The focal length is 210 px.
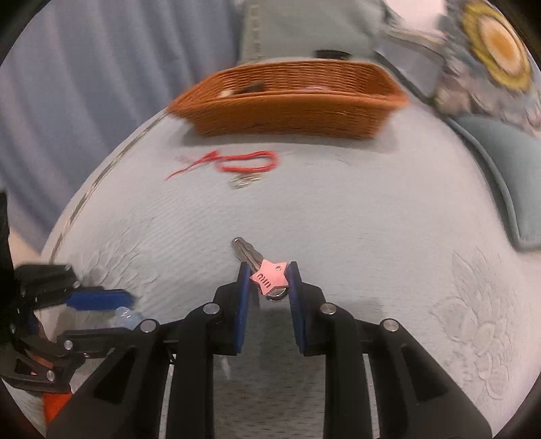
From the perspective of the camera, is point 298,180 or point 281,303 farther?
point 298,180

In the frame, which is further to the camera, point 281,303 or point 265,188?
point 265,188

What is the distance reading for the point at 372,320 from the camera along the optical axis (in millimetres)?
103

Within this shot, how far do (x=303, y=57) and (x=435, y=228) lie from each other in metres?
1.045

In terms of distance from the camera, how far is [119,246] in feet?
0.562

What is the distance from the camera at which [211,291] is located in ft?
0.428

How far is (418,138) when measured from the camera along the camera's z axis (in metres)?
0.214

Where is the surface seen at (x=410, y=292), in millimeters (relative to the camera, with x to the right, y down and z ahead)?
(92, 48, 107)

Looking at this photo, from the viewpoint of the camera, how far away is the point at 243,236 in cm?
15.3

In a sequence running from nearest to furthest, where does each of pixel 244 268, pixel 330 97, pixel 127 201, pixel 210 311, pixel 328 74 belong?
pixel 210 311
pixel 244 268
pixel 330 97
pixel 127 201
pixel 328 74

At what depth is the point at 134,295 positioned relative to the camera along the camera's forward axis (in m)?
0.137

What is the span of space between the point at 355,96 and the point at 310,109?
0.157ft

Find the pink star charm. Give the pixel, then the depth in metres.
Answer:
[270, 277], 0.118 metres

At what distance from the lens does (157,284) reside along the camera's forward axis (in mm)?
140

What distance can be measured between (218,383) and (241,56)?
130.7 cm

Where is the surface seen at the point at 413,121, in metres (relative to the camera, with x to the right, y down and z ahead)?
(0.230, -0.158, 0.247)

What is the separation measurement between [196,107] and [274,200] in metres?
0.141

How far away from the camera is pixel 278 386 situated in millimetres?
89
